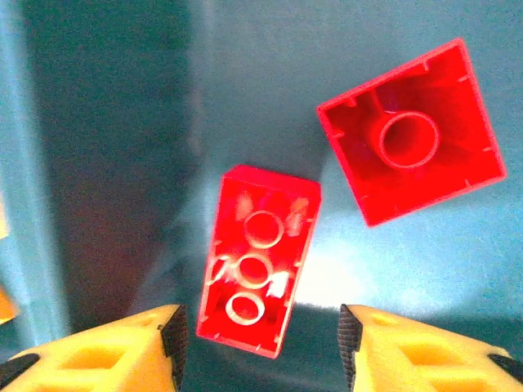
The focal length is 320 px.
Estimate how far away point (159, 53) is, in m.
0.10
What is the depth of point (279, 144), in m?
0.12
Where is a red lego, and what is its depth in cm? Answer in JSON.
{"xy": [411, 135], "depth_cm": 8.3}
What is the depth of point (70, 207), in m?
0.07
